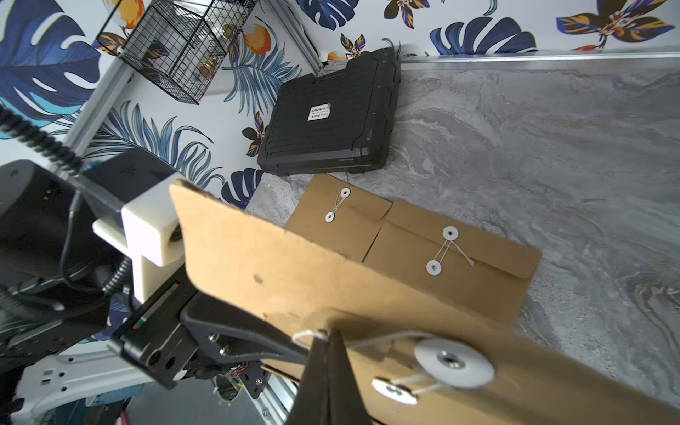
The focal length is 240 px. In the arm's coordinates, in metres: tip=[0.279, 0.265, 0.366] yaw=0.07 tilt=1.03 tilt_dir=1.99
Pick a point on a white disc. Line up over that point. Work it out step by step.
White disc: pixel (400, 394)
Spot straight below the gripper: (442, 339)
Offset right in the image ≈ 0.008 m (measured in the arm's xy plane; from this camera angle, the point appears left of the landing spot)
Offset up in the image ≈ -0.023 m
Image right, in the arm's axes = (cos(yaw), sin(yaw)) = (cos(0.07), sin(0.07)) = (0.998, 0.070)
Image up, in the arm's axes = (-sin(yaw), cos(yaw)) = (-0.070, 0.998)
Move = offset right · image right + offset up · image up = 0.008 · (0.998, 0.070) + (-0.023) · (-0.070, 0.998) = (0.010, -0.022) m
Goal = tip + move = (0.279, 0.265) + (0.010, -0.022) = (0.289, 0.243) m
Distance to move = √(0.010² + (-0.022)²) = 0.024 m
Lined up already (within 0.02 m)? 0.024 ≥ 0.02, so no
